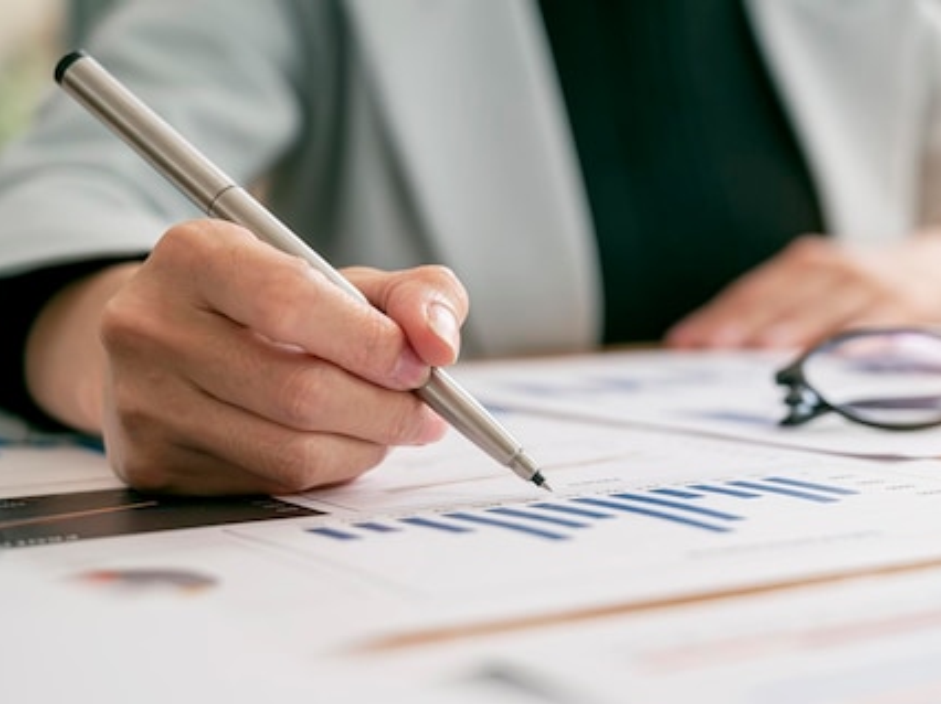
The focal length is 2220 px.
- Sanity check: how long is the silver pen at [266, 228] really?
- 13.5 centimetres
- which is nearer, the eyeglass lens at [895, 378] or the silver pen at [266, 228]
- the silver pen
